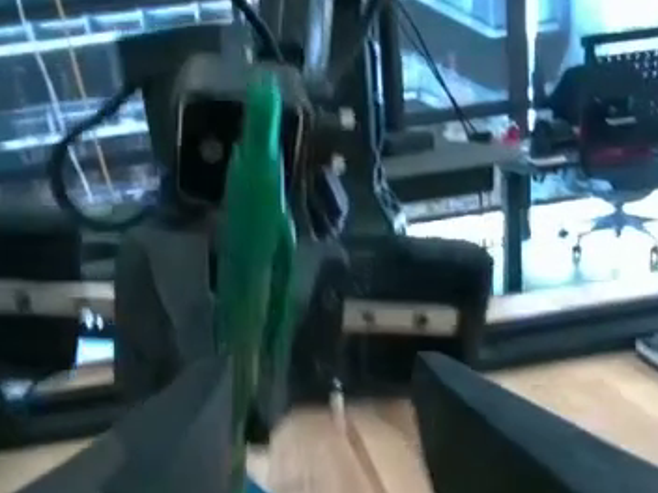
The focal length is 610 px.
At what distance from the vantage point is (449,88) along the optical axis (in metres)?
3.740

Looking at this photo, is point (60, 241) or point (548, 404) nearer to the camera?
point (60, 241)

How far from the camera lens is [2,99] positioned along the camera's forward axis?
3155 mm

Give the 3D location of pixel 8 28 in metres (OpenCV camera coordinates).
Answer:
(-1.672, -1.136, 3.053)

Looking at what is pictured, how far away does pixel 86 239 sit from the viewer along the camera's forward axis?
198 mm

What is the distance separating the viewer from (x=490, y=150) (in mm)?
1048

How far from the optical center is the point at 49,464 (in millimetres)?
472

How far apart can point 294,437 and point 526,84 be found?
3.703 metres

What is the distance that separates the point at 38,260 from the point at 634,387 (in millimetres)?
495

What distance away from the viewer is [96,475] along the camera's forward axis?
0.060 metres

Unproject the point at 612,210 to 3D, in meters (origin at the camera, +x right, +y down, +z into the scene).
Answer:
(1.614, -0.204, 3.654)

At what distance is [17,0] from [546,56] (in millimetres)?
2995

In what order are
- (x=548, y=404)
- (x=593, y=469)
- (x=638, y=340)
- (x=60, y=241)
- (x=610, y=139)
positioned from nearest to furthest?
(x=593, y=469), (x=60, y=241), (x=548, y=404), (x=638, y=340), (x=610, y=139)

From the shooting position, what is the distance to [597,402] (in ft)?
1.658

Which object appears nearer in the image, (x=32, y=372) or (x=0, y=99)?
(x=32, y=372)

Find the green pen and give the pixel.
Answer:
(260, 273)

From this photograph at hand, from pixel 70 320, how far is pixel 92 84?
332.8 cm

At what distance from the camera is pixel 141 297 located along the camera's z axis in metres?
0.187
